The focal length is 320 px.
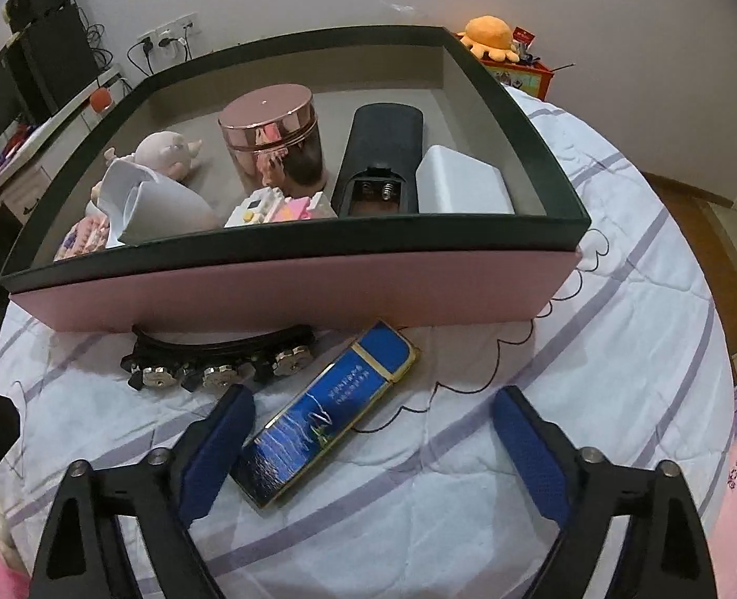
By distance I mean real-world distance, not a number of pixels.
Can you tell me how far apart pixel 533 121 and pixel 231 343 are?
0.243 meters

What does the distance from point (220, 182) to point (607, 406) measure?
0.736 feet

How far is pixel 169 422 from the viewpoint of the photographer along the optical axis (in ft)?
0.337

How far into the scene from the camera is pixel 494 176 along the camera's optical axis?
4.91 inches

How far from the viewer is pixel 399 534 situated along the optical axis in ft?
0.271

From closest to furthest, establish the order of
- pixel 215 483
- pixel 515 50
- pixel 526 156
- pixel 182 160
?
pixel 215 483 < pixel 526 156 < pixel 182 160 < pixel 515 50

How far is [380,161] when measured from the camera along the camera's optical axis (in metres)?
0.142

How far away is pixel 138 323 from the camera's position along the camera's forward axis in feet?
0.377

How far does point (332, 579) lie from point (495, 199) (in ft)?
0.490

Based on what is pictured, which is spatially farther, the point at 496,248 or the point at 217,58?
the point at 217,58

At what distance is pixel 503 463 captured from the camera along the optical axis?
9.1 cm

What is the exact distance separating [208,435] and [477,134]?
18.1cm

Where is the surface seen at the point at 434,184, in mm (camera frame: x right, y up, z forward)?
(25, 43, 114)

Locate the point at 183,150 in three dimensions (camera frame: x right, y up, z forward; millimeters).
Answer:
(-109, 87, 152)

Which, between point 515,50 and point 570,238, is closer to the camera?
point 570,238

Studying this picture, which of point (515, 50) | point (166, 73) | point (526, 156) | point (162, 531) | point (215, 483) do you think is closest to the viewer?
point (162, 531)

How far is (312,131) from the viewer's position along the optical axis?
4.98 inches

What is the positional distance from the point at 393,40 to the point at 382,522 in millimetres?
294

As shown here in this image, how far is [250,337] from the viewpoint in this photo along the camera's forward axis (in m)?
0.119

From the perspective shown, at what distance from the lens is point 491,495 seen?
3.39 inches

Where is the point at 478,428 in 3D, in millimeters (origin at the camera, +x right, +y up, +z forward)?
(37, -44, 99)

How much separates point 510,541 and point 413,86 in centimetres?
28.8
